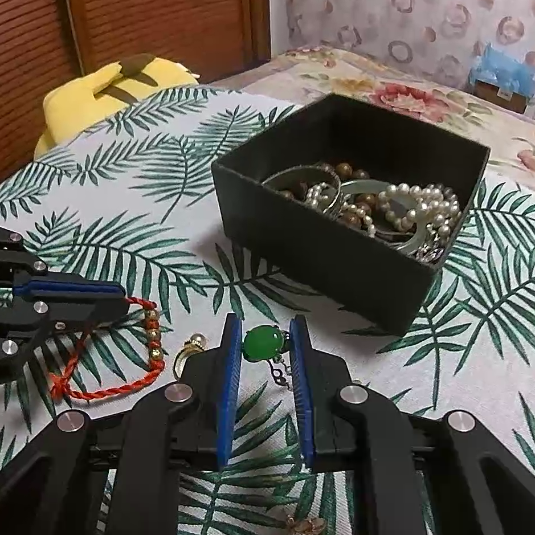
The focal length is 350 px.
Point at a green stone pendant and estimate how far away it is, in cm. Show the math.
Position in the image: (262, 342)
Edge pixels: (261, 325), (265, 360)
Size in the image = sqrt((265 - 261)^2 + (360 - 325)^2) = 35 px
Real size: about 1.2 cm
Depth = focal length * real size / size in the image = 350 * 1.2 / 35 = 12.0 cm
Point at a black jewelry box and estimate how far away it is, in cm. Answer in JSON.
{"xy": [357, 270], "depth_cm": 15.7}
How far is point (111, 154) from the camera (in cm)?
31.9
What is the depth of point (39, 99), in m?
0.718
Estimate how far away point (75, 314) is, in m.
0.148
